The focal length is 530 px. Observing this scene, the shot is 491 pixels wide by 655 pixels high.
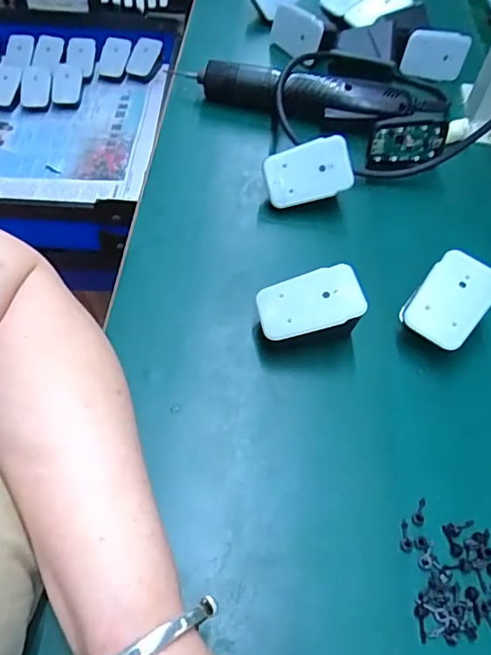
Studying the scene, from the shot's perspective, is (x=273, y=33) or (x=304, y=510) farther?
(x=273, y=33)

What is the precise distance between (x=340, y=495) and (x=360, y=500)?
12mm

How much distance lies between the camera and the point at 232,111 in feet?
1.683

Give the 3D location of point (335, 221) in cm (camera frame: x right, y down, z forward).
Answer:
(7.4, -8.7, 43.1)

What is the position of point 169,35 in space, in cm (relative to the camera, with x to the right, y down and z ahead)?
(-12.2, -46.6, 83.9)

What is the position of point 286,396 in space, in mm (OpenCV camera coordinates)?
(28, 46, 352)

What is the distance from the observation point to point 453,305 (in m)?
0.358

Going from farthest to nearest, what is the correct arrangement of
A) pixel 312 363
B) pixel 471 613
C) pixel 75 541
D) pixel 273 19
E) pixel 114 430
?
pixel 273 19 → pixel 312 363 → pixel 471 613 → pixel 114 430 → pixel 75 541

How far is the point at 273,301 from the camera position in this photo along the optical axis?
0.357 m

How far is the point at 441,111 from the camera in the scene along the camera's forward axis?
1.631 feet

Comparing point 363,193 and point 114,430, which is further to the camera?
point 363,193

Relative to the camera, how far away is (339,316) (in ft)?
1.119

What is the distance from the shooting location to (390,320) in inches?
15.35

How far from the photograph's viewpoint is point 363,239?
0.423 metres

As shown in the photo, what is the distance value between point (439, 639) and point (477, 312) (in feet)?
0.653

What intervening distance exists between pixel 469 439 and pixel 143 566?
9.18 inches

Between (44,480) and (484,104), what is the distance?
20.36 inches

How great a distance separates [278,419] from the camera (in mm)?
341

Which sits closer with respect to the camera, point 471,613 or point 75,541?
point 75,541

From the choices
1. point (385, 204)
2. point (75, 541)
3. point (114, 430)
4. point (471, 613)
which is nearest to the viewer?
point (75, 541)

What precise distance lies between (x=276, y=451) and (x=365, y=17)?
1.622 feet

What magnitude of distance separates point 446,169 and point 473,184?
0.027 metres

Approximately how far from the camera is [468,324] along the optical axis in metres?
0.352
